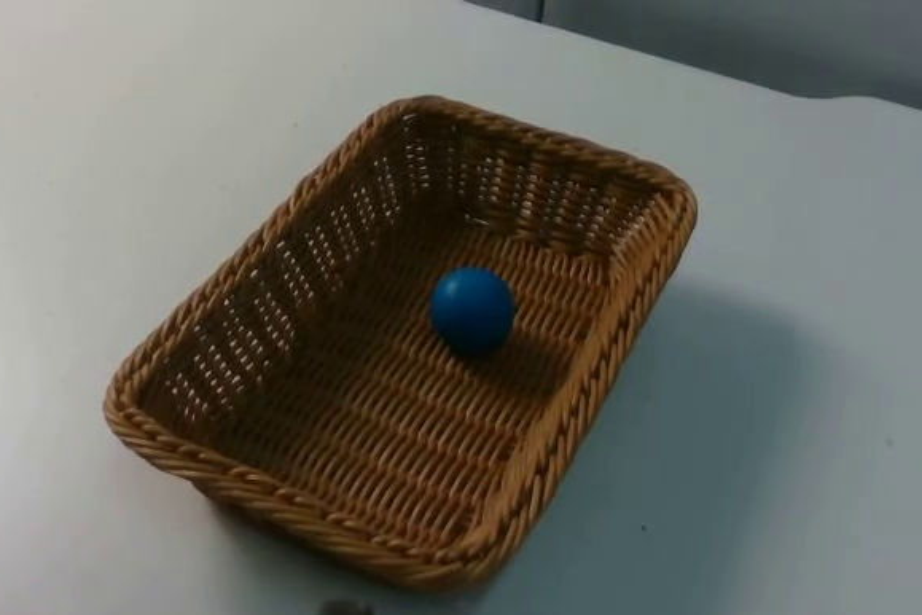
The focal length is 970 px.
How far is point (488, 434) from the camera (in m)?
0.500
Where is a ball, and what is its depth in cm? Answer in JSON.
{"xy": [473, 308], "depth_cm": 50.6}
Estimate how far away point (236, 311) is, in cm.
49.5
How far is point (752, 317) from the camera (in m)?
0.572
